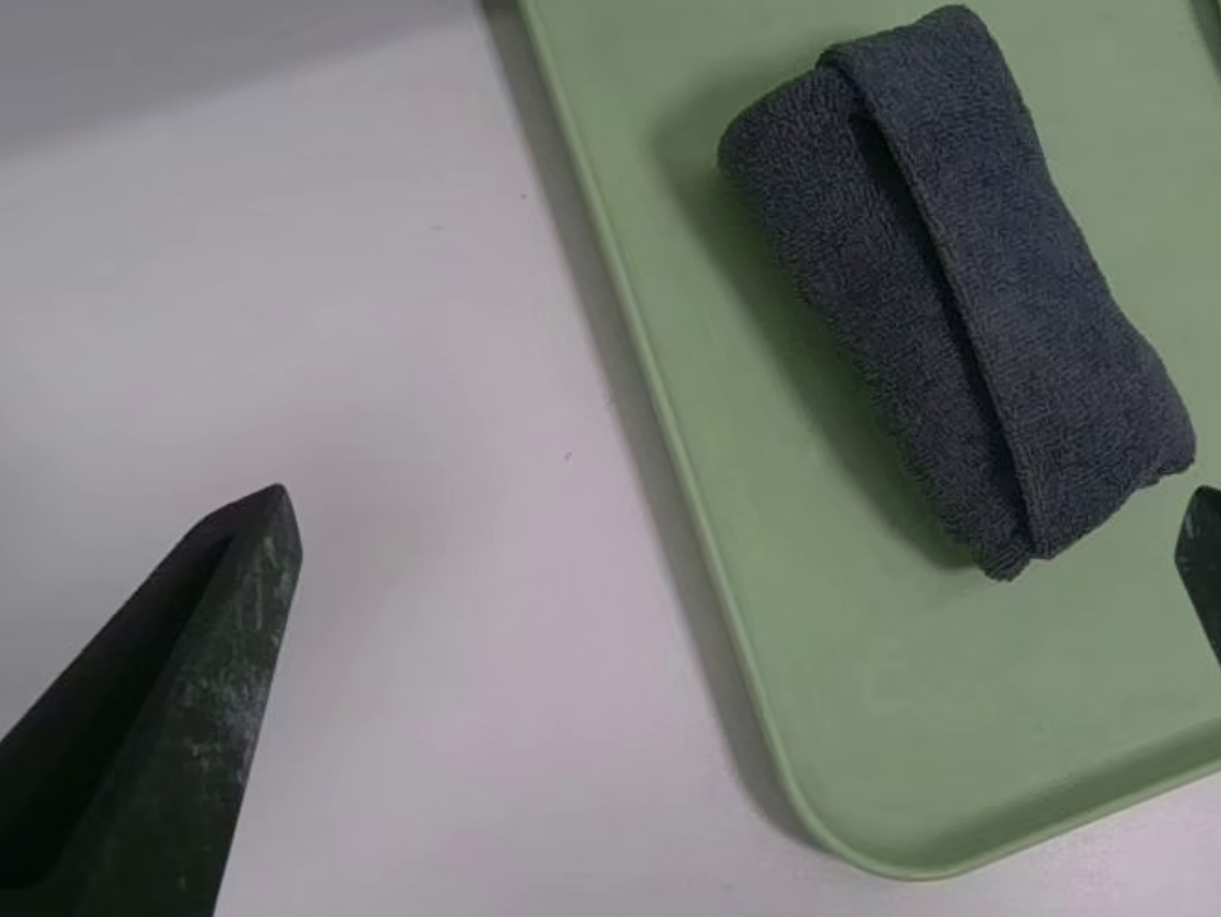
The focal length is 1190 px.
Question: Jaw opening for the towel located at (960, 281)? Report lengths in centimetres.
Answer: 5.7

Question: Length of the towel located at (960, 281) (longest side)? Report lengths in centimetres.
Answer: 11.5

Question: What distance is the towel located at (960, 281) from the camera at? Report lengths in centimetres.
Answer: 24.3

